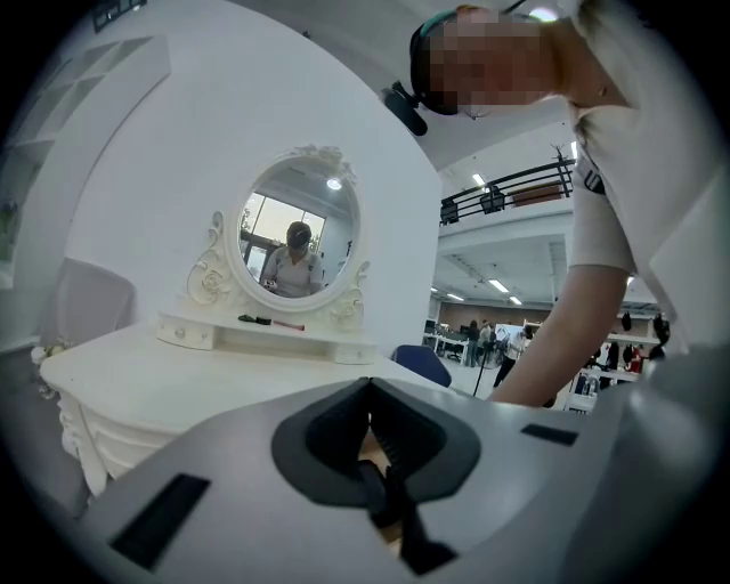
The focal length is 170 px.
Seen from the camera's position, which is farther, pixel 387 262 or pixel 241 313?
pixel 387 262

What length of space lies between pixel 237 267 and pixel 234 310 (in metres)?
0.142

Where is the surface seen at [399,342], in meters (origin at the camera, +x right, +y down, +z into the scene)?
(0.184, 0.278, 0.904)

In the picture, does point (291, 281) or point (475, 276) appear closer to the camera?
point (291, 281)

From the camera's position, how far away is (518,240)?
6.803 ft

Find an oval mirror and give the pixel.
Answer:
(299,245)

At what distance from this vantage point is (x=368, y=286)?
761mm

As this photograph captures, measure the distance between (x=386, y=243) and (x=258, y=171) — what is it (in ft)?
2.008

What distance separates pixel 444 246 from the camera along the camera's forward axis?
3142mm

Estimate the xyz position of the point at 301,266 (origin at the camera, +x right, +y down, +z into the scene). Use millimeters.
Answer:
(-243, -96, 627)

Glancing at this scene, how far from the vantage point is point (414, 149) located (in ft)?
3.060

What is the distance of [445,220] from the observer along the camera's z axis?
340.3 cm

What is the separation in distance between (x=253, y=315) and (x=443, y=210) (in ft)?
13.256

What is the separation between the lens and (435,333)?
5558mm

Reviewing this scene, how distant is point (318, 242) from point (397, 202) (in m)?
0.484

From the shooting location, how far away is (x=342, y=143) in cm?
64.1

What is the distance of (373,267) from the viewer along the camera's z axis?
2.525 ft

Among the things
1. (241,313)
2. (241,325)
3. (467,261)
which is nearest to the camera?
(241,325)
